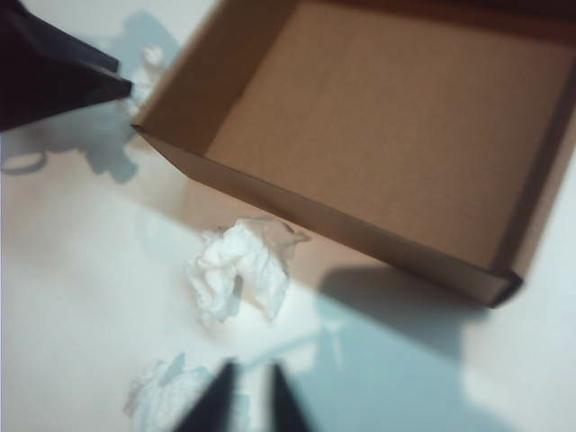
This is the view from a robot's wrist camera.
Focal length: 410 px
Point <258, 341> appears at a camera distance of 22.5 centimetres.
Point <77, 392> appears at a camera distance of 24.6 centimetres.
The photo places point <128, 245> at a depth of 27.5 centimetres.
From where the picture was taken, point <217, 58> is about 25.1 centimetres away.
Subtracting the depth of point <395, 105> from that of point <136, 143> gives 5.4 centimetres.
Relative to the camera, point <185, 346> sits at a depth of 23.7 centimetres.
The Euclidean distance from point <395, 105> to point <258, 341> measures 16.3 centimetres.
